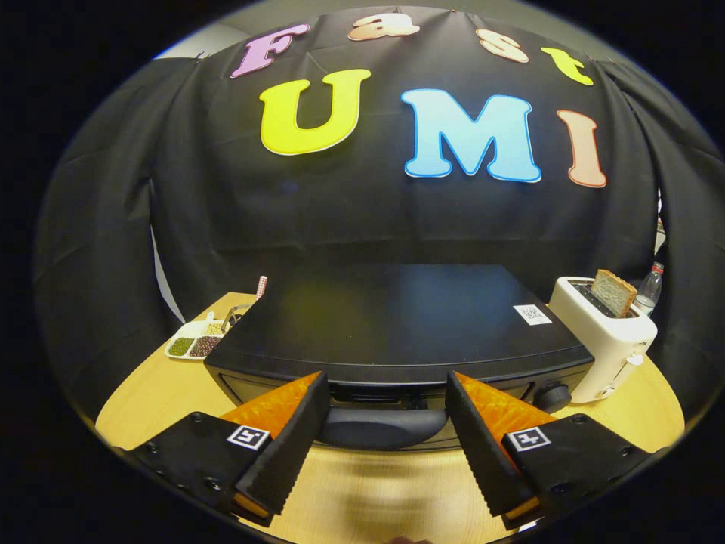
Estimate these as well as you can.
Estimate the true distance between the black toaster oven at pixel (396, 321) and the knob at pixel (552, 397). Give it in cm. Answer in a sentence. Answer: I get 15.6cm.
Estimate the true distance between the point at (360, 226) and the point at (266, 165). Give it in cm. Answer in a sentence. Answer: I get 31.6cm.
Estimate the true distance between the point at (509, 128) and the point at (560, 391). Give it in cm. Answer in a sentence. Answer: I get 62.9cm.
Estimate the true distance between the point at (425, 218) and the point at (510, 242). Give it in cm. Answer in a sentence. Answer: I get 23.2cm.
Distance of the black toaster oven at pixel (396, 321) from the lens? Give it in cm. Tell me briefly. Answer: 20.6cm from the camera.
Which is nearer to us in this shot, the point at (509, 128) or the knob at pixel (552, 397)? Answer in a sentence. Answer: The knob at pixel (552, 397) is the nearer one.
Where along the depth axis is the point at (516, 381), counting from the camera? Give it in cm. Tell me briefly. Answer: Depth: 12.5cm.
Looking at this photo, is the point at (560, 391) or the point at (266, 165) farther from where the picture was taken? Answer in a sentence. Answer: The point at (266, 165) is more distant.
